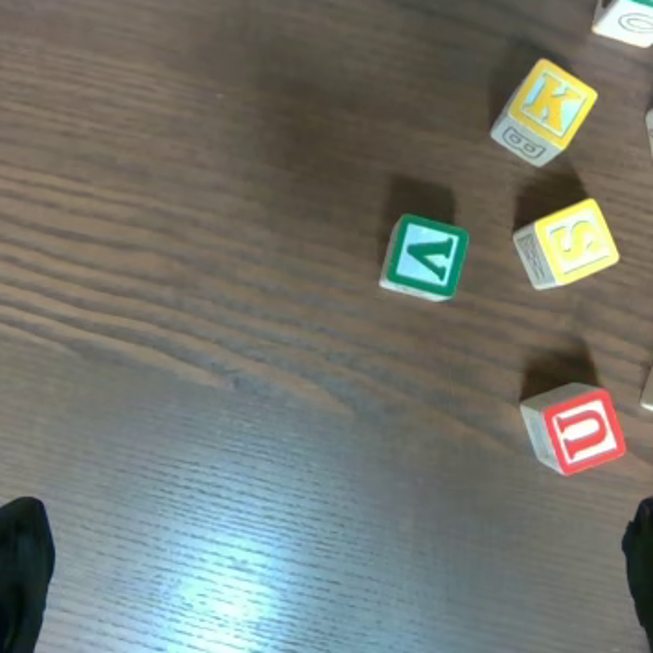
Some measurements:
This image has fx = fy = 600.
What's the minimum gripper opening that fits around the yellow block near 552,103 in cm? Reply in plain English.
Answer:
The true width of the yellow block near 552,103 is 3.0 centimeters.
